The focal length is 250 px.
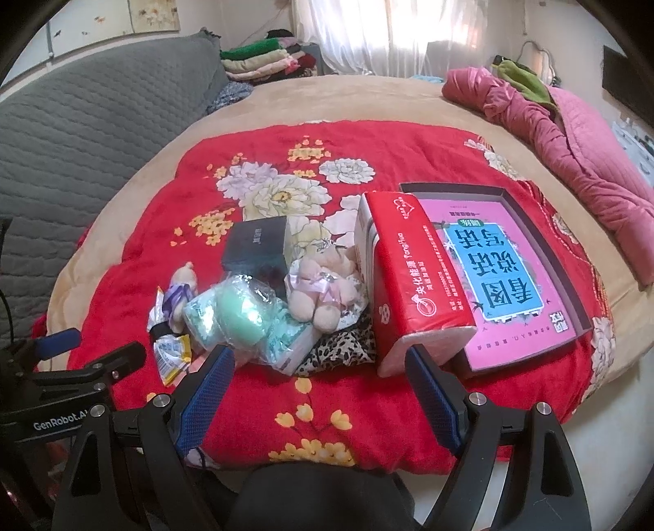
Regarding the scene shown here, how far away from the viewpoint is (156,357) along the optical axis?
0.23 meters

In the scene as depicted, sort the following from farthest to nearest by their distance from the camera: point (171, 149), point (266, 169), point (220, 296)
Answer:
1. point (171, 149)
2. point (266, 169)
3. point (220, 296)

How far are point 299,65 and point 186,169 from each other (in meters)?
1.61

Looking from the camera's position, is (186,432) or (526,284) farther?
(526,284)

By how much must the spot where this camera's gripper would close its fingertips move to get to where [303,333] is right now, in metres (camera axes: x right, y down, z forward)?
(-0.018, 0.010, 0.087)

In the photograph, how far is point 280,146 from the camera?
1.838 feet

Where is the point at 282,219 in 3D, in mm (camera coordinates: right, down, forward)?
(-49, -73, 303)

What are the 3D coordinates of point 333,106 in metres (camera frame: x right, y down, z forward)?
(0.044, -0.650, 0.789)

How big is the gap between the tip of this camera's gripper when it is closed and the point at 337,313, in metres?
0.10

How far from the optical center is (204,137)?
0.73 meters

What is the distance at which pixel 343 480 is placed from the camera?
18.0 cm

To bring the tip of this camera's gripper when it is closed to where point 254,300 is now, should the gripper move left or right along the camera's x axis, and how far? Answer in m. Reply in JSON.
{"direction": "left", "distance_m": 0.062}

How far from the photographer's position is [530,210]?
356 mm

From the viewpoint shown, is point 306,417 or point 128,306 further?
point 128,306

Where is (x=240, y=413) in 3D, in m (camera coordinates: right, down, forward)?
(-0.078, 0.129, 0.209)

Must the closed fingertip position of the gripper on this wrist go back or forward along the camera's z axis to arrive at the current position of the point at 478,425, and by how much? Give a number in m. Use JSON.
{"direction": "back", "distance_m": 0.070}

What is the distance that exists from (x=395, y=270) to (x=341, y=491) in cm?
20.7

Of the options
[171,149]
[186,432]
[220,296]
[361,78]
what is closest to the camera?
[186,432]

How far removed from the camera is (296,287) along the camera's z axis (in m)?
0.23

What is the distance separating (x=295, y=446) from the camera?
189mm

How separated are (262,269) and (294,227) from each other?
0.396 ft

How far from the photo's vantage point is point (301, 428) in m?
0.20

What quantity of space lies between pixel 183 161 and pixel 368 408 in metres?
0.70

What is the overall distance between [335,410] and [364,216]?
196 millimetres

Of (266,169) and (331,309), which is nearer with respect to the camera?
(331,309)

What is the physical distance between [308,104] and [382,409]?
1037mm

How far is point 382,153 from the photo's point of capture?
50.6cm
